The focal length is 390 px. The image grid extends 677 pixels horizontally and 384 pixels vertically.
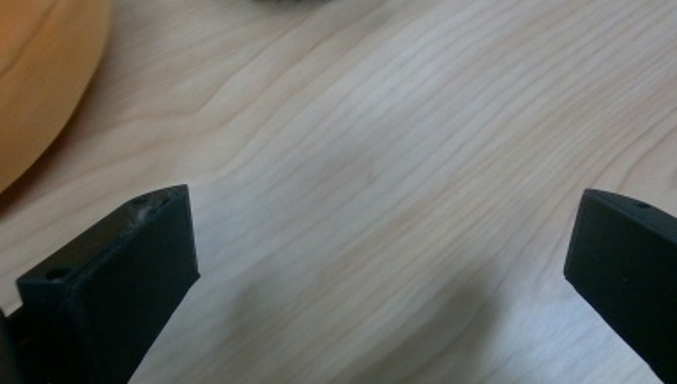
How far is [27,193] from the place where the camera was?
127mm

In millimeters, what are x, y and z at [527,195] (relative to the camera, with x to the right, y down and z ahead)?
(63, 1, 126)

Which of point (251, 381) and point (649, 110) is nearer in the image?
point (251, 381)

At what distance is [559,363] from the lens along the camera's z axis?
0.350 feet

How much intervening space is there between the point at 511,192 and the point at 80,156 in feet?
0.48

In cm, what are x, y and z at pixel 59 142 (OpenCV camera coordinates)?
(-9.8, -1.7, 13.4)

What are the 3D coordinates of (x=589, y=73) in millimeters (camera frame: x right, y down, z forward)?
(97, -46, 145)

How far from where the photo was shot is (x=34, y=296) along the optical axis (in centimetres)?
5.4

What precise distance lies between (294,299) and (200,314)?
0.090 feet

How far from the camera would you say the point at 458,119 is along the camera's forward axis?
5.39 inches

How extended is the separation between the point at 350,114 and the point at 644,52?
12.1cm

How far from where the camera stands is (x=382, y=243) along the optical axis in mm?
120

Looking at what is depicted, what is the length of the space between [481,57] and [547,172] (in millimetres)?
52

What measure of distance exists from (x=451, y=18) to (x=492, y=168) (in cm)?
6.9

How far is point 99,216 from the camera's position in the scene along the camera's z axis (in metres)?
0.12

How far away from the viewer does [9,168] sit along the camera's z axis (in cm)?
11.8

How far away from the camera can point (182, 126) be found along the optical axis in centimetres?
13.6

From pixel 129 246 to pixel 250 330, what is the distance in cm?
5.5

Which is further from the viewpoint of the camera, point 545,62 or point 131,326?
point 545,62

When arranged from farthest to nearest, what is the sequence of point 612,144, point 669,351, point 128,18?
point 128,18, point 612,144, point 669,351

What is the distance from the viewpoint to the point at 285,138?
0.440 ft

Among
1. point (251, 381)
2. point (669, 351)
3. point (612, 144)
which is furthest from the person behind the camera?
point (612, 144)
